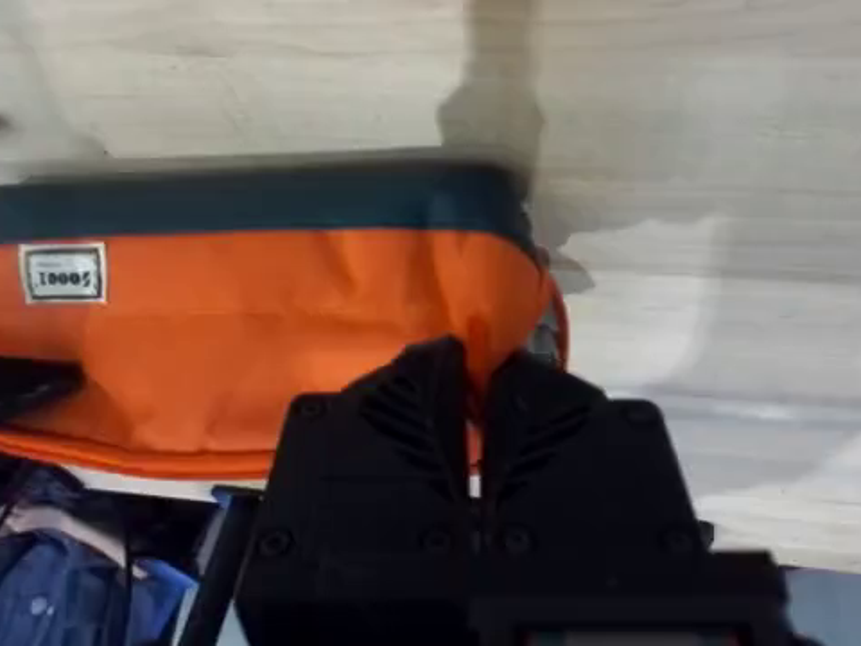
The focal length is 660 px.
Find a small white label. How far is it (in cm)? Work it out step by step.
Location: (61, 268)
Opposite edges: (63, 244), (63, 302)
Size in the image = 302 - 244 = 58 px
Real size ≈ 2.0 cm
Depth = focal length · real size / size in the image = 660 · 2.0 / 58 = 22.8 cm
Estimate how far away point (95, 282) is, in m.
0.23
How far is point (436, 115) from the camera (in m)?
0.21
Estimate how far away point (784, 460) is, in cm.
35.6
